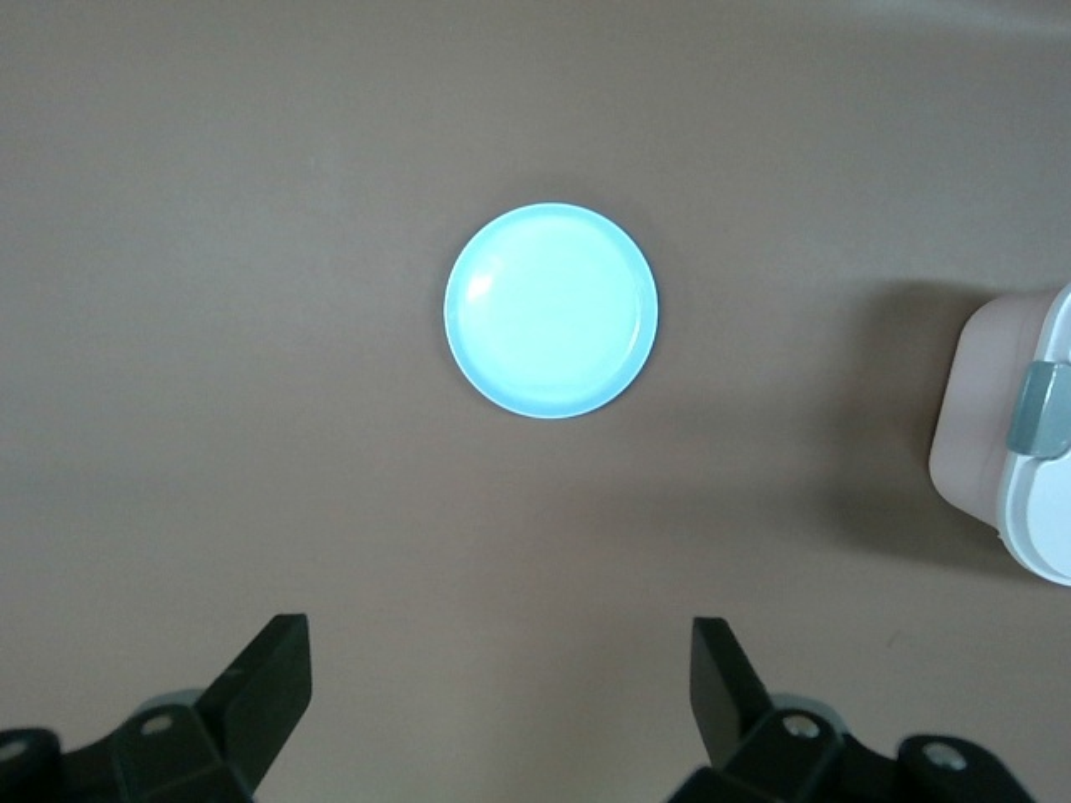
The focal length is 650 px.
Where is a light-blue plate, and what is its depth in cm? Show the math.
Location: (553, 296)
Endpoints: (551, 203), (551, 417)
Apparent size = 417 - 203 = 214 px
True size ~ 18.5 cm
Depth = focal length * true size / apparent size = 650 * 18.5 / 214 = 56.2 cm
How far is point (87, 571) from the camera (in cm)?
60.7
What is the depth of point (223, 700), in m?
0.116
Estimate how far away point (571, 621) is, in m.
0.616
